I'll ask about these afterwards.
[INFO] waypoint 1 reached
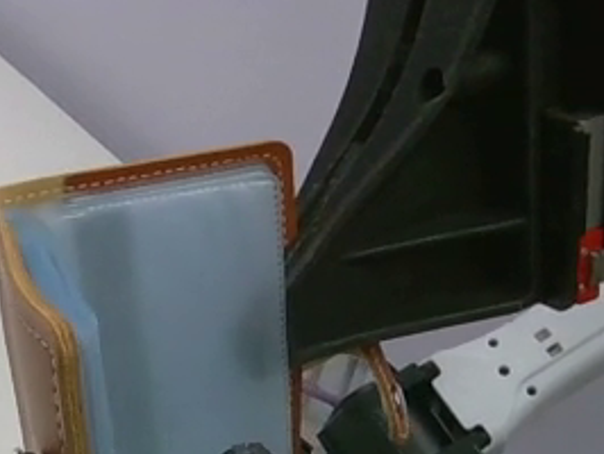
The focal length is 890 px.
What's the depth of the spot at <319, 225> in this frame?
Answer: 22.6 centimeters.
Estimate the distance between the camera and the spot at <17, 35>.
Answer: 82.3 centimeters.
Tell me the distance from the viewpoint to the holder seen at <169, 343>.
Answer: 20.6 centimeters.
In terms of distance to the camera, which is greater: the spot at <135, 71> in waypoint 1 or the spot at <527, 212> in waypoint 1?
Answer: The spot at <135, 71> in waypoint 1.
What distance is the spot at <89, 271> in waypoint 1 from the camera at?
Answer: 19.2 centimeters.
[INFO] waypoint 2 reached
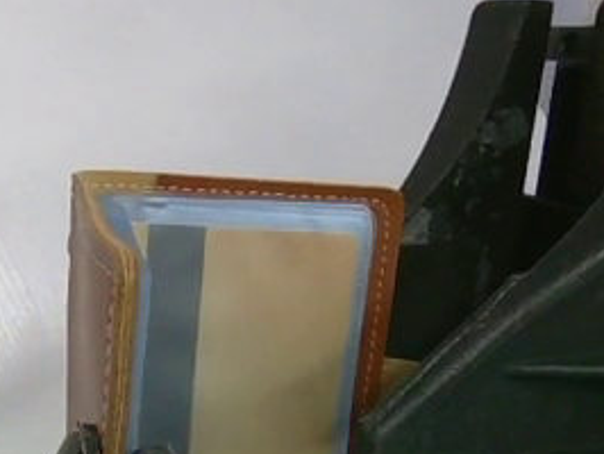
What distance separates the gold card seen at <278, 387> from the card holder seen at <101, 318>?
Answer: 5.7 centimeters.
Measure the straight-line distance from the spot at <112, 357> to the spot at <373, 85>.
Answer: 55.0 centimeters.
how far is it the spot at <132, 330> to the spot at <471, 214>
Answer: 13.5 centimeters.
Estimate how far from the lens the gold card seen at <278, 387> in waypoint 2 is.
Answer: 17.8 centimeters.
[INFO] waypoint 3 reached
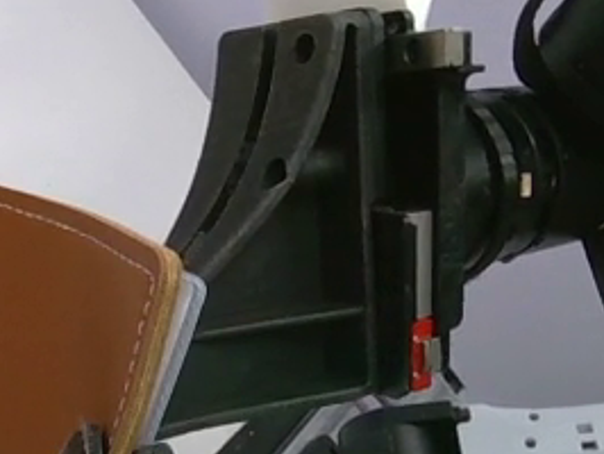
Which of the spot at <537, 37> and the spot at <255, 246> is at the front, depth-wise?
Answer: The spot at <255, 246>.
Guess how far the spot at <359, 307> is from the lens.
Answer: 24.1 centimeters.
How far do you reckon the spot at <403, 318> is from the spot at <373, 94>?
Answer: 5.8 centimeters.
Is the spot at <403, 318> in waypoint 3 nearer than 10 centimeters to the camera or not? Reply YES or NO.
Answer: NO.
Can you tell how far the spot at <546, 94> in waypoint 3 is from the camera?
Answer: 29.1 centimeters.
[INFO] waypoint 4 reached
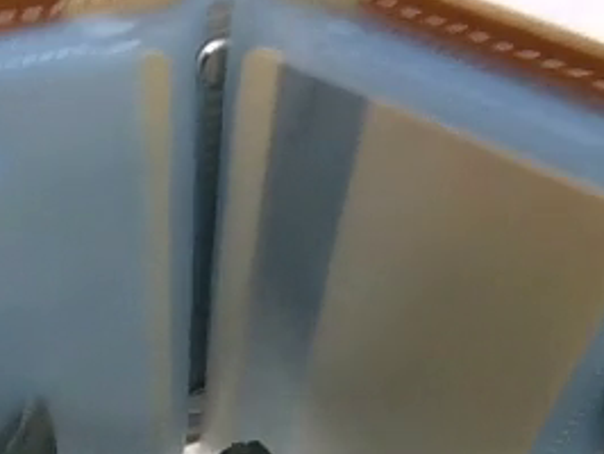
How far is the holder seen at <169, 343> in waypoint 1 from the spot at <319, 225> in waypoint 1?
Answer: 4.9 centimeters.
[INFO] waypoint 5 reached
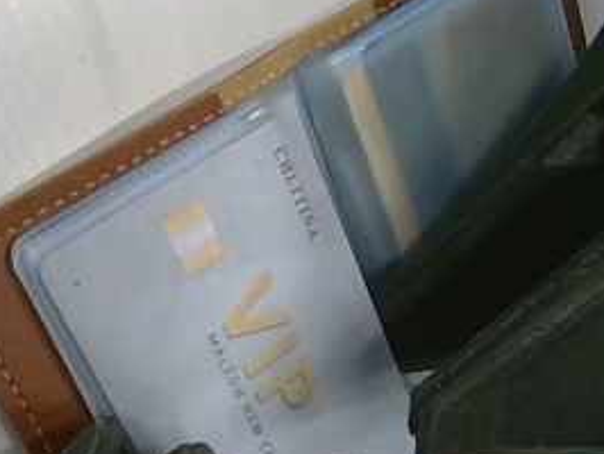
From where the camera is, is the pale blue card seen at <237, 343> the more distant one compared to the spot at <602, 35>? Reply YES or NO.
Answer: NO.
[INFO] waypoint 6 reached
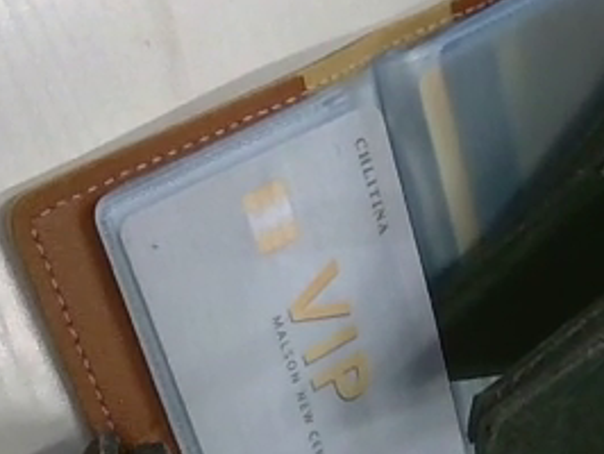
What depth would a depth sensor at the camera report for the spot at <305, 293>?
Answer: 15.9 centimeters.
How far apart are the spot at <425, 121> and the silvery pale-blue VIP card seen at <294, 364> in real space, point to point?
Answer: 5.3 centimeters.
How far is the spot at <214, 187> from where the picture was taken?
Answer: 14.8 centimeters.
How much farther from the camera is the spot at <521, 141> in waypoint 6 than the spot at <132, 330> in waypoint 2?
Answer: 6.8 centimeters.
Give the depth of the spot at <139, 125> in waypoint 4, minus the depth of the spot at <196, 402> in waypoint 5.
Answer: -3.3 centimeters.
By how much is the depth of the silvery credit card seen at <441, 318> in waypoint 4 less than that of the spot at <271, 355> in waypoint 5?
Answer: 3.2 centimeters.
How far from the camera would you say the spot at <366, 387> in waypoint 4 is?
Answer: 14.5 centimeters.
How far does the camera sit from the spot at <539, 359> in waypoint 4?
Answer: 12.3 centimeters.
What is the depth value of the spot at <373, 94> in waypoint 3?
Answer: 23.9 centimeters.
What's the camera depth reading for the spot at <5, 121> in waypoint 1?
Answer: 72.5 centimeters.
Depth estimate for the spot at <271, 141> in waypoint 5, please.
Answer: 16.3 centimeters.
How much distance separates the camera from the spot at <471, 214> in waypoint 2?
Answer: 24.0 centimeters.
